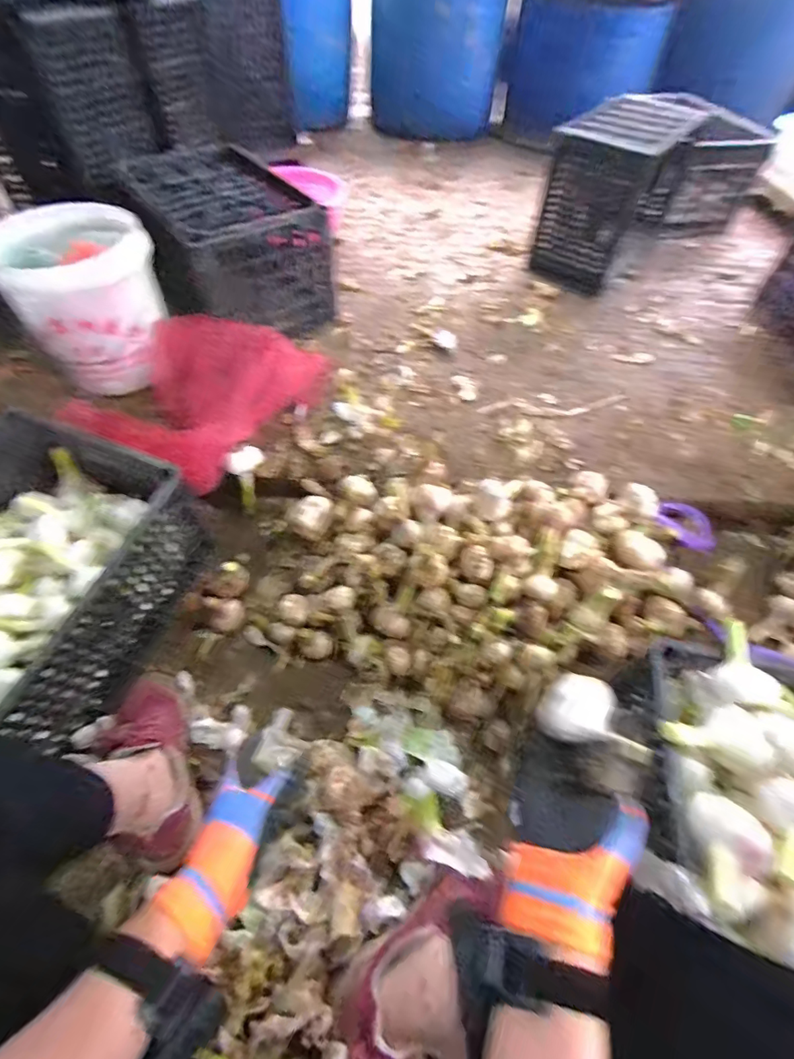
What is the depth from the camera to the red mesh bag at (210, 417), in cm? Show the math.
Edge pixels: (59, 417), (329, 366)
Actual size across the line of sight: about 51.5 cm
Size in the image = sqrt((329 - 59)^2 + (417 - 366)^2) = 275 px
Focal length: about 460 px
Distance = focal length * actual size / size in the image = 460 * 51.5 / 275 = 86.1 cm
